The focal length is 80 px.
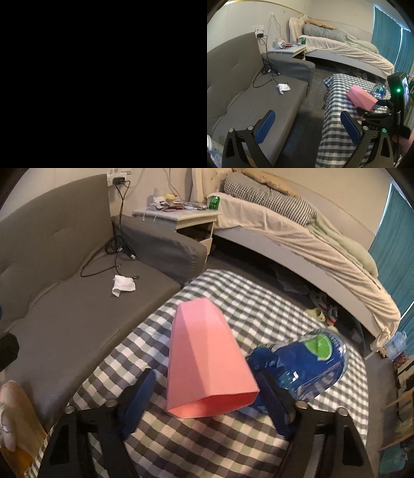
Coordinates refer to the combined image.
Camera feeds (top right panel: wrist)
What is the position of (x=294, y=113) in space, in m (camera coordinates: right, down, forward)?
(-0.080, 0.157, 0.473)

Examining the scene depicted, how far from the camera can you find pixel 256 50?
560 millimetres

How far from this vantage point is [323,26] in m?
1.191

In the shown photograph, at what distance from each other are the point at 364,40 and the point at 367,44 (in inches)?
40.88

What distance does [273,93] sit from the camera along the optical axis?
1.721ft

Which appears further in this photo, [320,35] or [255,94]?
[320,35]

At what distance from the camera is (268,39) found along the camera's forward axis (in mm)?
795

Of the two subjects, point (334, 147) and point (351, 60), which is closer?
point (334, 147)

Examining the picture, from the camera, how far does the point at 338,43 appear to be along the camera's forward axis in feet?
3.487

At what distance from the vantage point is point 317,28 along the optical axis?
1181mm

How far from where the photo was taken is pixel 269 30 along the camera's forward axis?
28.71 inches

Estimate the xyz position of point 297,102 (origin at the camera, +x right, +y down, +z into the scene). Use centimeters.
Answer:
(-6.8, 8.8, 50.6)

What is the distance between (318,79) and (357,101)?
106.6 cm

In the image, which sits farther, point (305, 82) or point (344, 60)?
point (344, 60)

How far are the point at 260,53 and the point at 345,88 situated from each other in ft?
3.084

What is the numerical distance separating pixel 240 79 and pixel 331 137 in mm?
696

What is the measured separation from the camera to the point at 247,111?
387 millimetres
